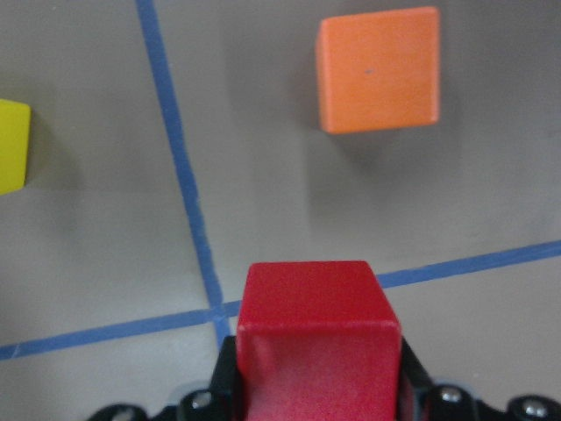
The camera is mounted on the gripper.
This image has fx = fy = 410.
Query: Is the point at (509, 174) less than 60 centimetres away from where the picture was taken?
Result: yes
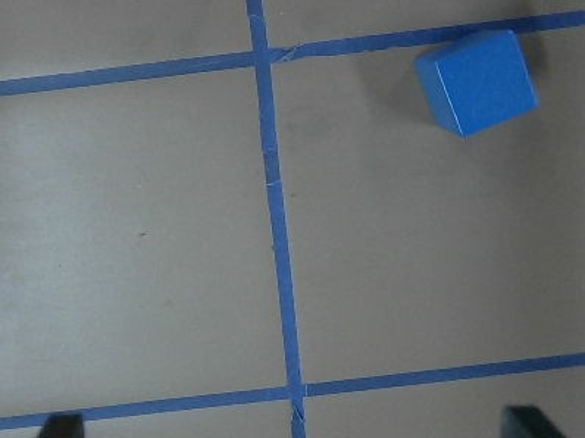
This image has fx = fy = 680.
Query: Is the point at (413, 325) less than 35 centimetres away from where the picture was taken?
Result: no
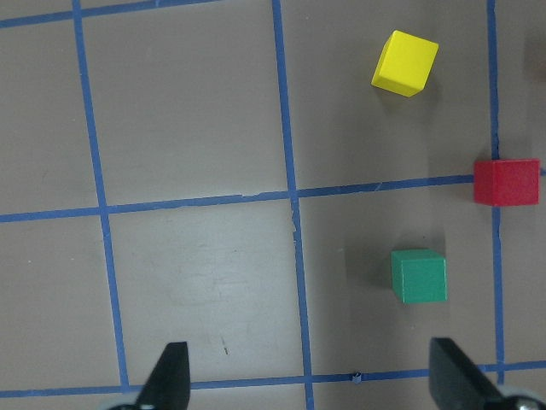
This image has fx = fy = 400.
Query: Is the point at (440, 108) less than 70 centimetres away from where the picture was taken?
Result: yes
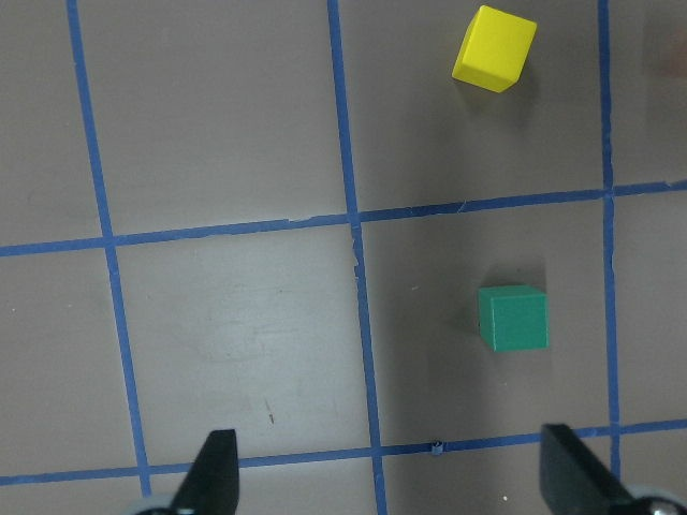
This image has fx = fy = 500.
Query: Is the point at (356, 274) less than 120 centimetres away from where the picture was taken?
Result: yes
